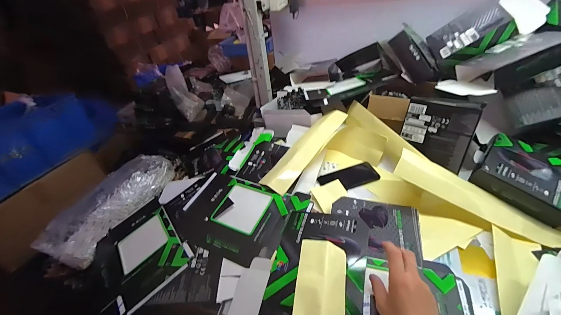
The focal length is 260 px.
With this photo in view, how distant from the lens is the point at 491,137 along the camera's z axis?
68.0 cm

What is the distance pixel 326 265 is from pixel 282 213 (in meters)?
0.209

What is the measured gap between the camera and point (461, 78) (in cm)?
73.4

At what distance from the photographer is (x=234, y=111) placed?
3.610 feet

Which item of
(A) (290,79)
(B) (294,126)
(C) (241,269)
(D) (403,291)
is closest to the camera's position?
(D) (403,291)

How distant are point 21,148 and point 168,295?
75.7 cm

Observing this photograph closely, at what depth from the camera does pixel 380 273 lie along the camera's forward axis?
1.483 ft

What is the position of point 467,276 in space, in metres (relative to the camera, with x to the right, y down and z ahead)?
(0.364, 0.231, 0.497)

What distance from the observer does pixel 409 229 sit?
1.810ft

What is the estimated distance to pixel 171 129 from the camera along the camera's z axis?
1070 millimetres

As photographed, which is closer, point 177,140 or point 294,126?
point 294,126

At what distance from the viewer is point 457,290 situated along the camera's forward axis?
1.458 ft

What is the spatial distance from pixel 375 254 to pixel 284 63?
3.057 ft

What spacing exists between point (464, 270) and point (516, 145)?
363 mm

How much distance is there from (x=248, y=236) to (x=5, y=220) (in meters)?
0.759

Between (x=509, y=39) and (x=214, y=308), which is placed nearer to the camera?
(x=214, y=308)

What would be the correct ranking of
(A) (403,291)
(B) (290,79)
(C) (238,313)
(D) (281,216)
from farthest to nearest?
1. (B) (290,79)
2. (D) (281,216)
3. (C) (238,313)
4. (A) (403,291)

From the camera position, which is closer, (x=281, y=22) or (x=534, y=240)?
(x=534, y=240)

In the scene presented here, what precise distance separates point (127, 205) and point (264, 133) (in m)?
0.476

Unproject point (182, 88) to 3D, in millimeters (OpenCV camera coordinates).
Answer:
(-392, -275, 1026)

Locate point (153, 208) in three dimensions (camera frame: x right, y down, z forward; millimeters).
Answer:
(-366, 147, 739)

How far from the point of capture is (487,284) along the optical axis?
478 mm

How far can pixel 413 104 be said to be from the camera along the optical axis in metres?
0.668
